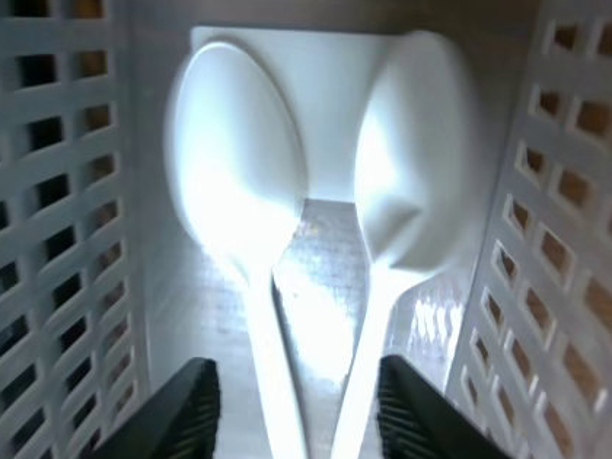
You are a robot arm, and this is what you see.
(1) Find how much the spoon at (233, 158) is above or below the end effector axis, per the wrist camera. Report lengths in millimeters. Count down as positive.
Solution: -34
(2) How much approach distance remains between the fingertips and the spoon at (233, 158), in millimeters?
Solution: 50
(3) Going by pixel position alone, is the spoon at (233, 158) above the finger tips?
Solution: yes
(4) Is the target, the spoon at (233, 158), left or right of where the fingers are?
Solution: left
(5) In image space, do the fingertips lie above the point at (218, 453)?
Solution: yes
